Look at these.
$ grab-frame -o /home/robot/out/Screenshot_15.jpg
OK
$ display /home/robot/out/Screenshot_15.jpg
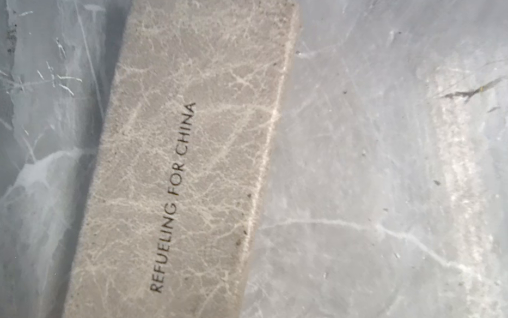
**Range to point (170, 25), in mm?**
About 140 mm from the camera.

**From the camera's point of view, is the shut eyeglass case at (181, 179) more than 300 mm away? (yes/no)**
no

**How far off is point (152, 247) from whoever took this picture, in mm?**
131 mm from the camera.

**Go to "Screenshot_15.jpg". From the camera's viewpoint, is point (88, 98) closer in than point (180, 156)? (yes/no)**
no

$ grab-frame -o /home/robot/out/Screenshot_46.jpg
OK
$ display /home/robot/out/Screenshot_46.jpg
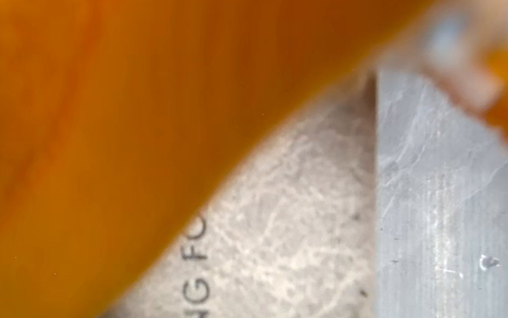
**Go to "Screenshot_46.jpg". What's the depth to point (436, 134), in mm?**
It's roughly 224 mm from the lens.

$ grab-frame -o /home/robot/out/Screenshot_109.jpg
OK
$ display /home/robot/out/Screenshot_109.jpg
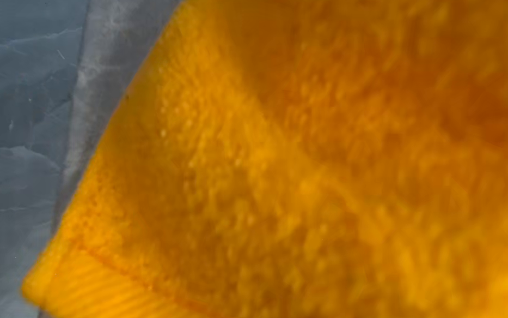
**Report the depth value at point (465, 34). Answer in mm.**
Approximately 60 mm.

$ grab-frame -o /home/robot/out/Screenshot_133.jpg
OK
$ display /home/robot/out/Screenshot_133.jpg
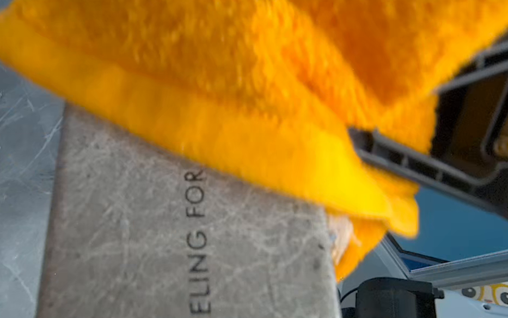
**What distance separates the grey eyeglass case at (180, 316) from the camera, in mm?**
Around 71 mm.

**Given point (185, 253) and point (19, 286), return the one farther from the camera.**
Point (19, 286) is the farther one.

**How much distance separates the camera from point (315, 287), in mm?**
That's 79 mm.

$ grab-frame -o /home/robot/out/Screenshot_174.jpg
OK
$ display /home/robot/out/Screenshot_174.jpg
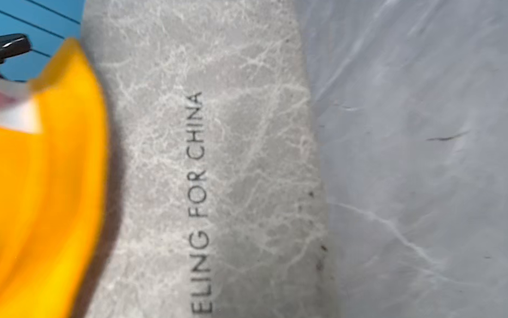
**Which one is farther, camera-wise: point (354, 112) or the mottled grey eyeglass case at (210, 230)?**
Point (354, 112), by depth.

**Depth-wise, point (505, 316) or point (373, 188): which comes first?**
Point (505, 316) is nearer.

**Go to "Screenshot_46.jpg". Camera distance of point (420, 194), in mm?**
217 mm.

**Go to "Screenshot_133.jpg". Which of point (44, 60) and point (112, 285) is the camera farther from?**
point (44, 60)

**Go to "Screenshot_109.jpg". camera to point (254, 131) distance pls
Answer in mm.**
The depth is 69 mm.

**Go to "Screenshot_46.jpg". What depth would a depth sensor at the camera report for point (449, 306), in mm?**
About 206 mm.

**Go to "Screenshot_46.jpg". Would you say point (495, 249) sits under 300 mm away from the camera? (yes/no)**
yes

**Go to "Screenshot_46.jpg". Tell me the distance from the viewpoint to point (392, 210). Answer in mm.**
Point (392, 210) sits about 215 mm away.

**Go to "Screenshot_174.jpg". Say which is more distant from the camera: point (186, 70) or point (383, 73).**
The more distant is point (383, 73).

